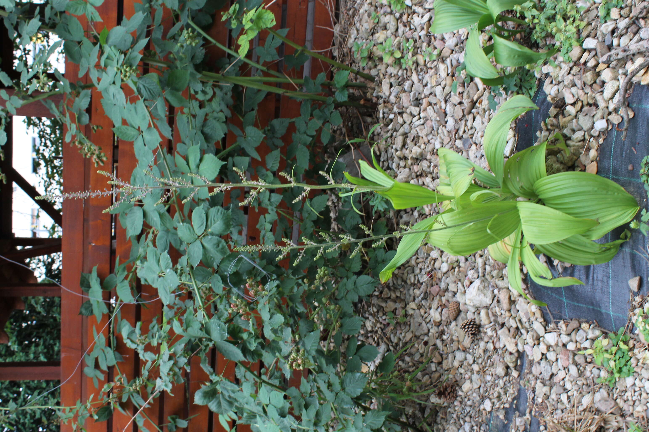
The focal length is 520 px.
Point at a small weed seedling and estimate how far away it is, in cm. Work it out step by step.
Pixel: (612, 356)
Endpoints: (609, 333), (614, 385)
Span in the image = sqrt((614 - 609)^2 + (385 - 333)^2) = 52 px
Real span: about 13.3 cm
Distance from the camera = focal length * real span / span in the image = 520 * 13.3 / 52 = 133.0 cm
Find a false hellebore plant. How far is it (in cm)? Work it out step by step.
Pixel: (511, 206)
Endpoints: (347, 178), (630, 219)
Span in the image = sqrt((630 - 347)^2 + (219 - 178)^2) = 286 px
Real span: about 73.2 cm
Distance from the camera = focal length * real span / span in the image = 520 * 73.2 / 286 = 133.1 cm
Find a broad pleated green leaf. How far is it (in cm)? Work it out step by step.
Pixel: (588, 200)
Endpoints: (535, 183), (634, 215)
Span in the image = sqrt((634 - 535)^2 + (215 - 183)^2) = 104 px
Real span: about 25.0 cm
Distance from the camera = focal length * real span / span in the image = 520 * 25.0 / 104 = 125.0 cm
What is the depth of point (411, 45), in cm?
193.2
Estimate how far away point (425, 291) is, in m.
1.935
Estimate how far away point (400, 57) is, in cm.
199.2
